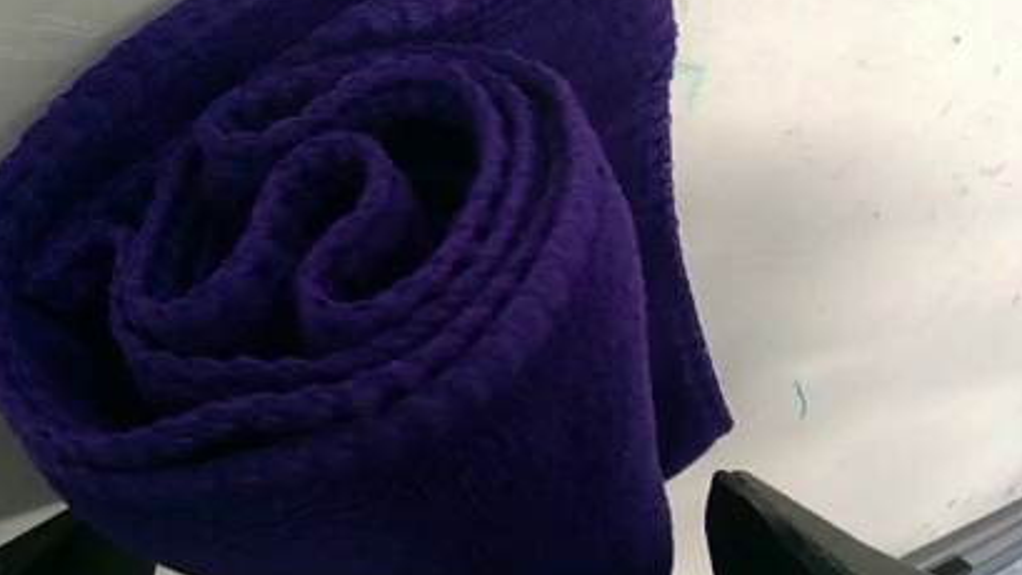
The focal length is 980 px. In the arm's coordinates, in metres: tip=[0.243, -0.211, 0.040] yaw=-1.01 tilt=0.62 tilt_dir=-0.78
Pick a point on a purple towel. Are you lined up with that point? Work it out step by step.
Purple towel: at (331, 308)
Going straight down, the gripper lands at: (333, 369)
Offset right in the image ≈ -0.022 m
Offset up in the image ≈ 0.059 m
Image right, in the arm's axes = (cos(yaw), sin(yaw)) = (cos(-1.01), sin(-1.01)) = (0.532, -0.847)
Image up, in the arm's axes = (-sin(yaw), cos(yaw)) = (0.847, 0.532)
Move = offset right × image right + offset up × image up = -0.022 × (0.532, -0.847) + 0.059 × (0.847, 0.532) = (0.038, 0.050) m
New position = tip + move = (0.243, -0.211) + (0.038, 0.050) = (0.281, -0.161) m
Distance to move = √(0.038² + 0.050²) = 0.063 m
Lined up (within 0.02 m)? 0.063 ≥ 0.02, so no
